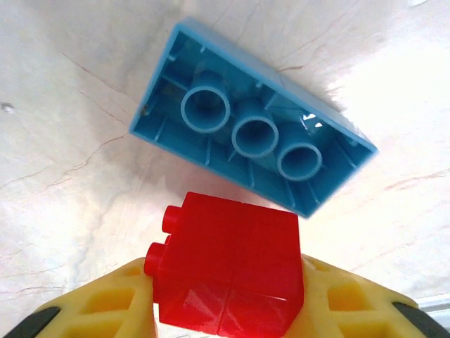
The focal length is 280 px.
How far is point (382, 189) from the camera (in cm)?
11.5
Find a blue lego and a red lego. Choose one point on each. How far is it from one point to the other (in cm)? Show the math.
Blue lego: at (218, 108), depth ≈ 8.0 cm
Red lego: at (226, 270), depth ≈ 7.4 cm
Gap in the image plane ≈ 4.5 cm
Depth gap = 8.0 − 7.4 = 0.6 cm
Distance = √(gap in the image plane² + depth gap²) = √(4.5² + 0.6²) = 4.5 cm
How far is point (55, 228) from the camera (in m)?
0.131
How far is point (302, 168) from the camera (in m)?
0.086
